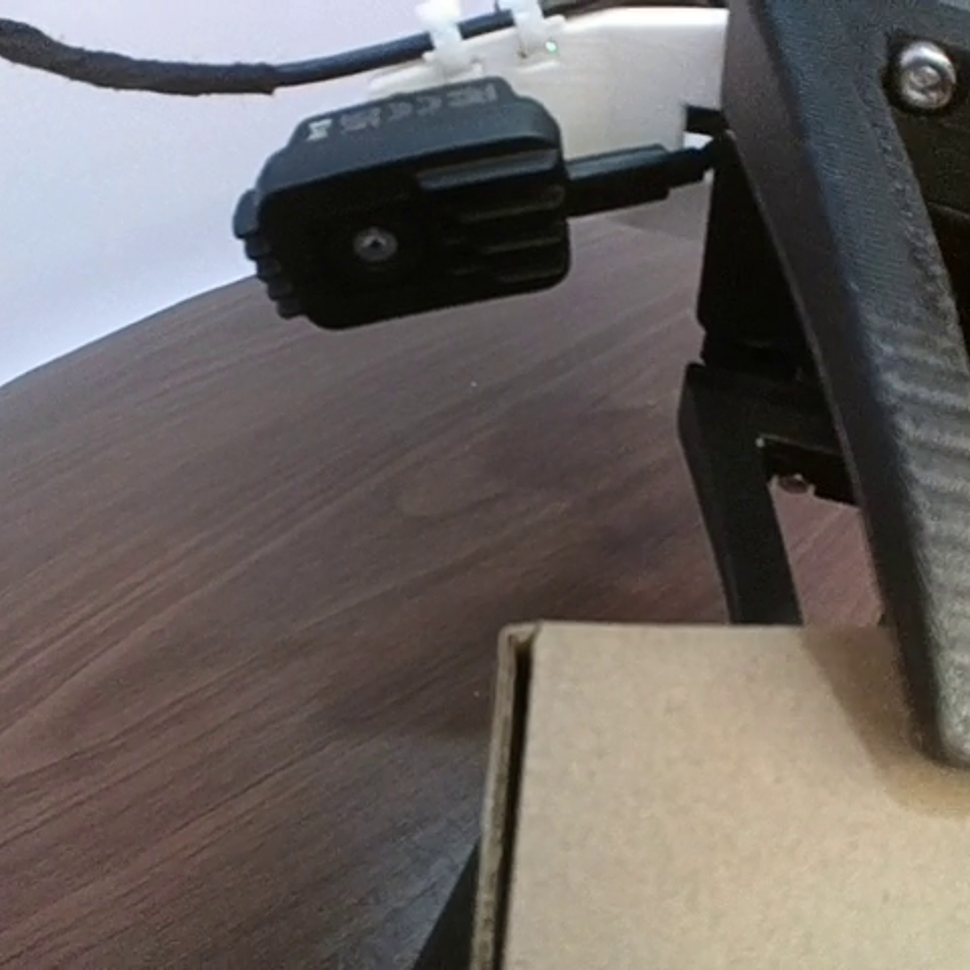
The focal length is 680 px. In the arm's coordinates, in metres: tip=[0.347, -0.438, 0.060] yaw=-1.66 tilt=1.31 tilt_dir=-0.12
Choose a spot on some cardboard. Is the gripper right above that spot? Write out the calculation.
Cardboard: pixel (817, 829)
Where the gripper would land: (535, 857)
Offset right in the image ≈ 0.020 m
Offset up in the image ≈ -0.016 m (as if seen from straight overhead; perspective puts the point's pixel above the landing spot)
Image right, in the arm's axes = (cos(yaw), sin(yaw)) = (cos(-1.66), sin(-1.66)) = (-0.089, -0.996)
Image up, in the arm's axes = (-sin(yaw), cos(yaw)) = (0.996, -0.089)
Move = offset right · image right + offset up · image up = 0.020 · (-0.089, -0.996) + (-0.016) · (0.996, -0.089) = (-0.018, -0.018) m
Goal = tip + move = (0.347, -0.438) + (-0.018, -0.018) = (0.329, -0.456) m
Length of the move = √((-0.018)² + (-0.018)²) = 0.025 m
Lined up (within 0.02 m)? 0.025 ≥ 0.02, so no
